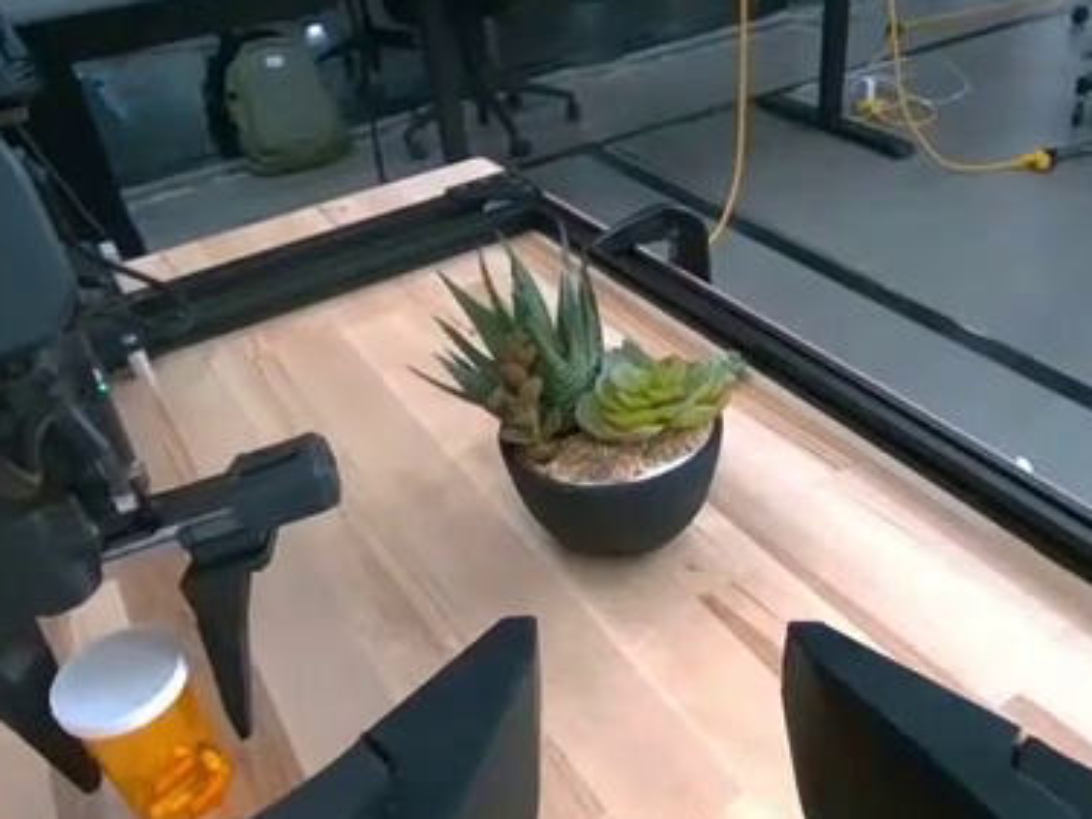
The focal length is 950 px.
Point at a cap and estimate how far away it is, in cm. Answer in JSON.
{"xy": [120, 681], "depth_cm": 32.4}
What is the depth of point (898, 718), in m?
0.078
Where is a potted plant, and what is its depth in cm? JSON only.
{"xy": [611, 413], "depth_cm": 40.9}
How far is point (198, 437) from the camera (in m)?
0.561
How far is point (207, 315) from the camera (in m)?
0.657
